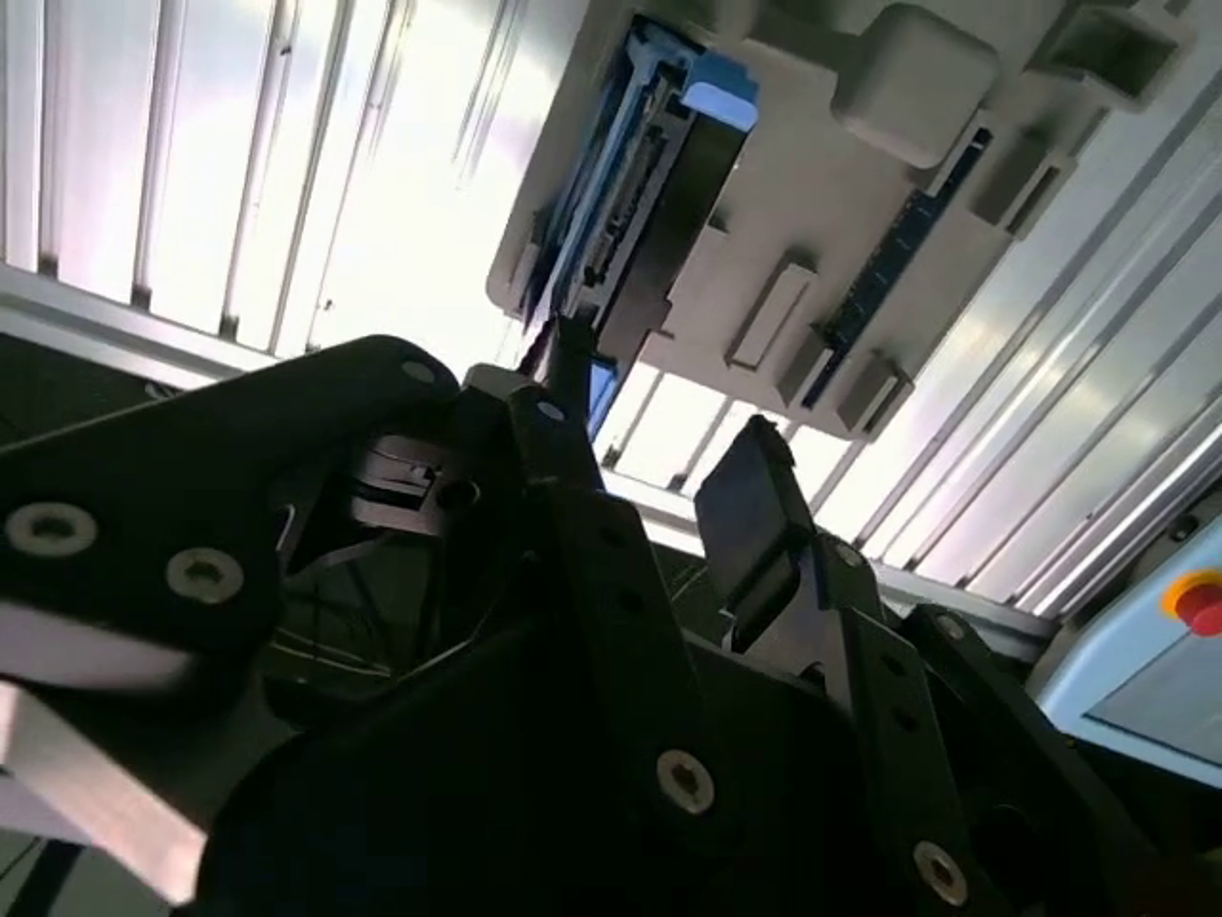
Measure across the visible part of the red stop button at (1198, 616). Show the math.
Real size ≈ 2.7 cm
Edge pixels: (1198, 585), (1198, 635)
Apparent size = 635 − 585 = 50 px
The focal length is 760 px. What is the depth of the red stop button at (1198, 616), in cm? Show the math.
Depth = focal length × real size ÷ apparent size = 760 × 2.7 ÷ 50 = 41.0 cm
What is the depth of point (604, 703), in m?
0.069
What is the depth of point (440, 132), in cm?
31.4
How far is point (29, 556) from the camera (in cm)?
6.0
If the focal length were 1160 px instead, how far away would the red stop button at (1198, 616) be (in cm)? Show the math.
Depth = focal length × real size ÷ apparent size = 1160 × 2.7 ÷ 50 = 62.6 cm
